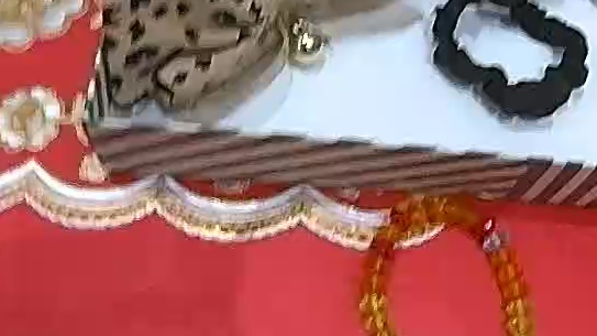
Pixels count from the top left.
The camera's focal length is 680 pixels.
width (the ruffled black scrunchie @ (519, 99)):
6.3 centimetres
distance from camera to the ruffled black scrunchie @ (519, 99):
25.6 centimetres
